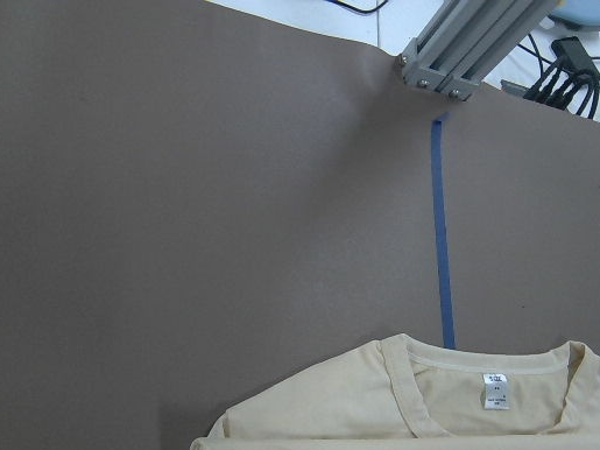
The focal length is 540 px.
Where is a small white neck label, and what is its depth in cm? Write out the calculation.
Position in the image: (496, 384)
Edge pixels: (496, 374), (496, 409)
Apparent span = 409 - 374 = 35 px
Real span ≈ 2.5 cm
Depth = focal length · real span / apparent span = 540 · 2.5 / 35 = 38.6 cm
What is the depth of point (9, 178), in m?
0.330
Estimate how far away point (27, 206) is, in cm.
32.9
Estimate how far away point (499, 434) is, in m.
0.390
